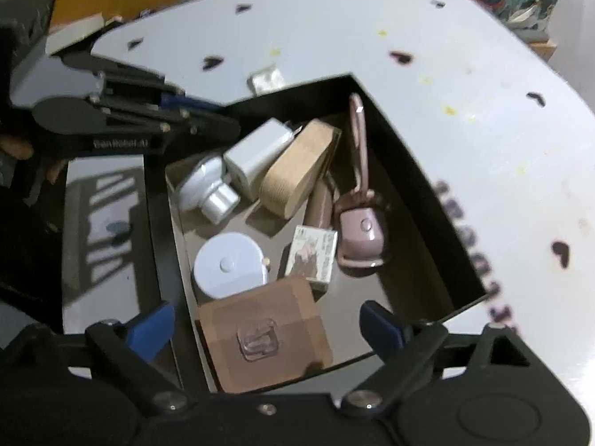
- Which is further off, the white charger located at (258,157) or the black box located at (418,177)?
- the white charger
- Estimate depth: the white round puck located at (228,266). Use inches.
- About 9.2 in from the camera.
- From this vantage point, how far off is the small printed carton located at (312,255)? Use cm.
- 22.9 cm.
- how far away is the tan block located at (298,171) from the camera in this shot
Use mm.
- Roughly 241 mm from the viewpoint.
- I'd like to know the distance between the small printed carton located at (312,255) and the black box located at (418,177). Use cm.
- Somewhere around 9.1 cm.
